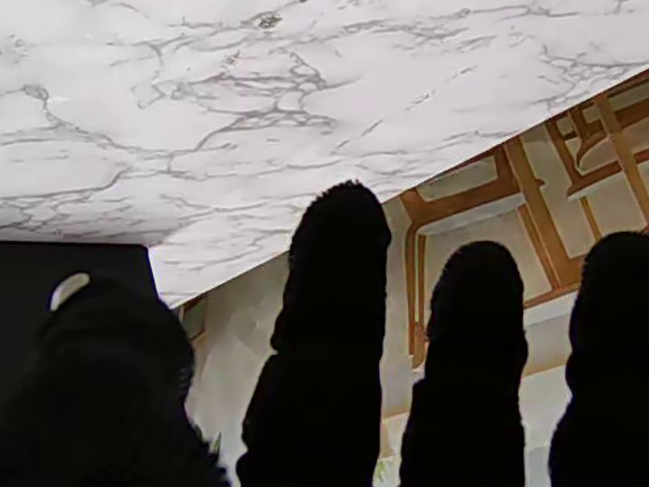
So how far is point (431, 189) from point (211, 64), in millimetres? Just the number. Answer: 448
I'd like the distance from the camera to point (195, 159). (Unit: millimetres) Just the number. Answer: 432
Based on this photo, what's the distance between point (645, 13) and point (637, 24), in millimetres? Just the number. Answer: 14
